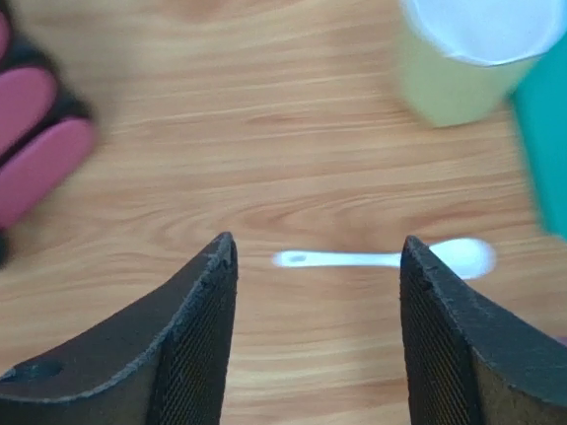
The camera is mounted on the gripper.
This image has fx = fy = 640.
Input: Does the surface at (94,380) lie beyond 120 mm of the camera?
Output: nope
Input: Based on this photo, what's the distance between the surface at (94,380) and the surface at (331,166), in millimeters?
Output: 347 mm
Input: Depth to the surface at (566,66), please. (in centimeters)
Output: 40.5 cm
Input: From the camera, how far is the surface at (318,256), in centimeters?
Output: 39.4 cm
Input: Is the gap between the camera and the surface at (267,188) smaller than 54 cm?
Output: yep
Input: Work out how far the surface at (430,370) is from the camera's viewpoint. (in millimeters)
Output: 103 mm
